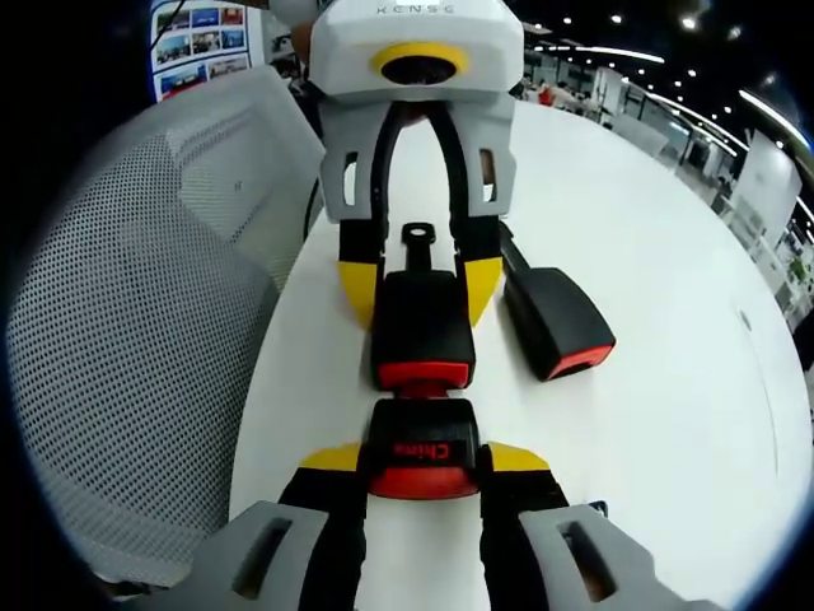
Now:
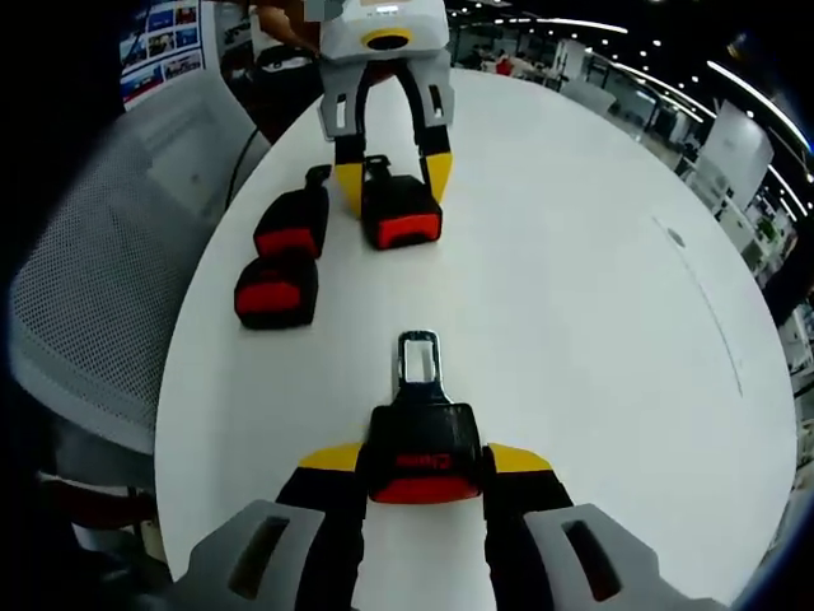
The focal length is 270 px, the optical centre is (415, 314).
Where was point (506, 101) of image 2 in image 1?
[579, 145]
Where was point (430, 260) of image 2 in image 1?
[580, 388]
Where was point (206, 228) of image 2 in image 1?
[261, 279]
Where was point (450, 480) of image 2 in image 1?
moved
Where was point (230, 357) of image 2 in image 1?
hidden
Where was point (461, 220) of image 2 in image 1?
hidden
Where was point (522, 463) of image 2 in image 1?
on the gripper
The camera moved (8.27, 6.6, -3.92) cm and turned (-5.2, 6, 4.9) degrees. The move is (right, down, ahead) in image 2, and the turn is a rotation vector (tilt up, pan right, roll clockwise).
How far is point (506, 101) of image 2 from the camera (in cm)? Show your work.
Same point in image 1: (579, 145)
Lens distortion: too large to triangulate
Depth ~ 54.1 cm
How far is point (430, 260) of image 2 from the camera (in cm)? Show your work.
Same point in image 1: (580, 388)
Lens distortion: too large to triangulate
Depth ~ 20.0 cm
